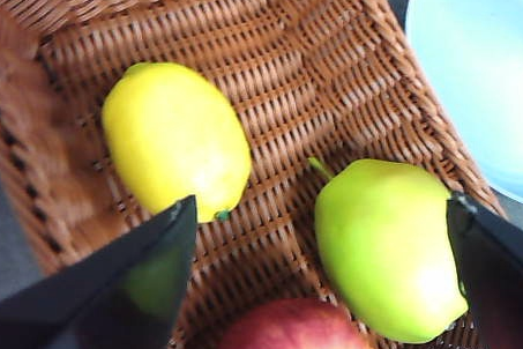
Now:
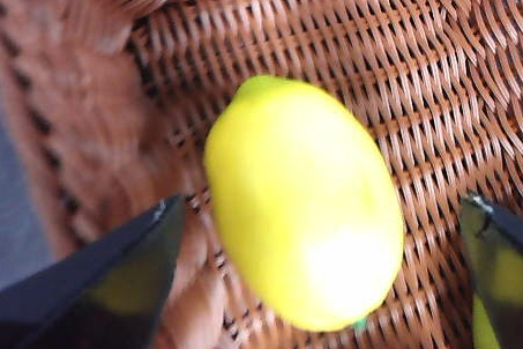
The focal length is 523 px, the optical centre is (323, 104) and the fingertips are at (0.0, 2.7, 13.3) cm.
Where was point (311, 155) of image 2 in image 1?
[178, 105]
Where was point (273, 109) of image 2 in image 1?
[148, 78]
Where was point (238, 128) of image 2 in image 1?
[124, 93]
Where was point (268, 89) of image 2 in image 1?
[145, 68]
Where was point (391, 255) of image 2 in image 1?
[243, 173]
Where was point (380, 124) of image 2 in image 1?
[240, 102]
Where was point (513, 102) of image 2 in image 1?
[334, 79]
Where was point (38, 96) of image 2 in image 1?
out of view
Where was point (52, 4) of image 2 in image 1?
out of view
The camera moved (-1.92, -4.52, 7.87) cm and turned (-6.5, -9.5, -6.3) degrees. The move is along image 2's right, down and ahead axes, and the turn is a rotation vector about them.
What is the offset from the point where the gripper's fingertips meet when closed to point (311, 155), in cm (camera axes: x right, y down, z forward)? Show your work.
In image 1: (178, 105)
Lens distortion: small
Without the rotation = (178, 105) rotated by (6.5, 9.5, 6.3) degrees = (271, 35)
Parallax in y = 35 - 155 = -120 px
Pixels from centre = 35 - 104 = -69 px
Depth = (focal length * move down - pixels from centre * move ahead) / parallax = (523 * (-4.52) - (-69) * 7.87) / (-120) = (-2363.96 - (-543.03)) / (-120) = -1820.93 / (-120) = 15.2 cm
Right of the camera = (x - centre x) * depth / focal length = (311 - 323) * 15.2 / 523 = -0.3 cm
Down from the camera = (y - centre y) * depth / focal length = (155 - 104) * 15.2 / 523 = 1.5 cm
Offset = (right, down, depth) - fingertips = (-0.3, 1.5, 15.2) - (0.0, 2.7, 13.3) = (-0.3, -1.2, 1.9) cm
Between the fingers? no
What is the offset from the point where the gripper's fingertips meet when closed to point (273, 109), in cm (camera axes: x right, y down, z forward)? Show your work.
In image 1: (148, 78)
Lens distortion: small
Without the rotation = (148, 78) rotated by (6.5, 9.5, 6.3) degrees = (245, 6)
Parallax in y = 6 - 109 = -103 px
Pixels from centre = 6 - 104 = -98 px
Depth = (focal length * move down - pixels from centre * move ahead) / parallax = (523 * (-4.52) - (-98) * 7.87) / (-103) = (-2363.96 - (-771.26)) / (-103) = -1592.7 / (-103) = 15.5 cm
Right of the camera = (x - centre x) * depth / focal length = (273 - 323) * 15.5 / 523 = -1.5 cm
Down from the camera = (y - centre y) * depth / focal length = (109 - 104) * 15.5 / 523 = 0.1 cm
Offset = (right, down, depth) - fingertips = (-1.5, 0.1, 15.5) - (0.0, 2.7, 13.3) = (-1.5, -2.6, 2.2) cm
Between the fingers? no
